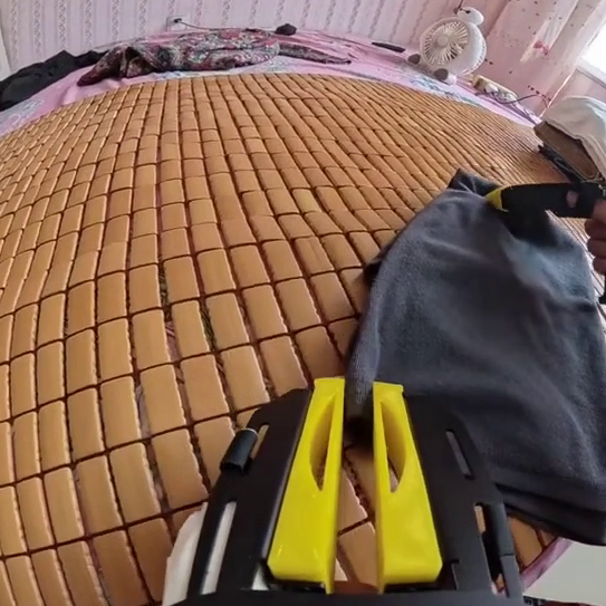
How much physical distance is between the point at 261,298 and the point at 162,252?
0.281 ft

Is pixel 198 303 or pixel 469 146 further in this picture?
pixel 469 146

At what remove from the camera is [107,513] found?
0.372 ft

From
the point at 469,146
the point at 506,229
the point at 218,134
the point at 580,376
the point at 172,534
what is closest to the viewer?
the point at 172,534

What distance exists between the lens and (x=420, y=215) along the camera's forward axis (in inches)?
10.64

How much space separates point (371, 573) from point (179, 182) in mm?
340

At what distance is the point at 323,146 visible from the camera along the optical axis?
377 mm

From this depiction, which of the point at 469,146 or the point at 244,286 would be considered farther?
the point at 469,146

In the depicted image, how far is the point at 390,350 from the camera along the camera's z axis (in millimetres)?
191

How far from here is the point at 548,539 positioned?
0.115 metres

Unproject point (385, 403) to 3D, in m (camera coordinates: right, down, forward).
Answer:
(0.028, 0.034, 0.100)

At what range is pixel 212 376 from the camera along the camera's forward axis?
170mm

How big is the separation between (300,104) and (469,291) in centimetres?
42.0

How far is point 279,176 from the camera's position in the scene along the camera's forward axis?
1.030 ft

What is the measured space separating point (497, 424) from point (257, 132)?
406 mm

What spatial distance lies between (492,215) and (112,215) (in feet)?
1.162

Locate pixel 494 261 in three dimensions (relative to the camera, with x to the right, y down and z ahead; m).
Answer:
(0.160, -0.042, 0.237)

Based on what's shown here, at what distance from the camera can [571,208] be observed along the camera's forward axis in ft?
0.728

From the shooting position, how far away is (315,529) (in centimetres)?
5.9

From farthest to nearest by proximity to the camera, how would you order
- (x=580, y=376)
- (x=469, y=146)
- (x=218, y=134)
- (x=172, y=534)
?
(x=469, y=146) > (x=218, y=134) > (x=580, y=376) > (x=172, y=534)

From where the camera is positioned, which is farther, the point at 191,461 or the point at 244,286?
the point at 244,286

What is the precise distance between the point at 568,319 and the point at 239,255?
28.2cm

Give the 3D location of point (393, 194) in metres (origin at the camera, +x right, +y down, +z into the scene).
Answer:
(0.091, -0.119, 0.323)
